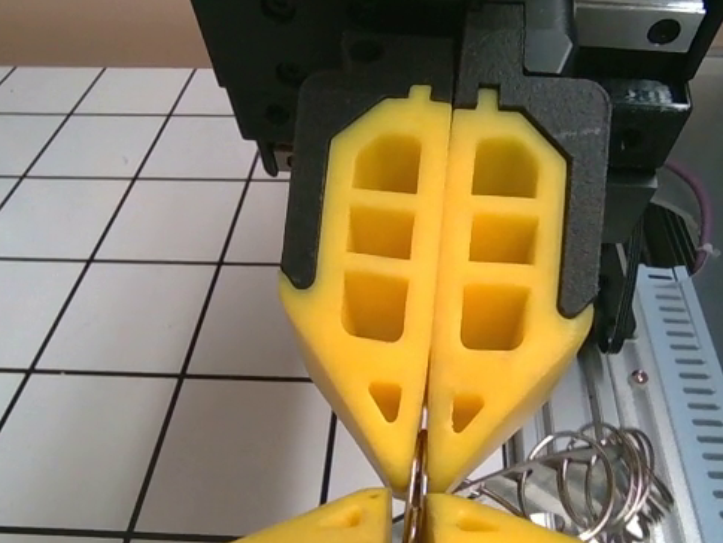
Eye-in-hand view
What's the z-distance of the surface at [187, 203] from the camera? A rough figure will do.
Roughly 50 centimetres from the viewpoint.

From the camera's point of view, which is nearer: the surface at [421, 534] or the surface at [131, 193]?
The surface at [421, 534], it seems.

Guess how far the surface at [628, 266] is from the lens. A rough figure will do.
Roughly 39 centimetres.

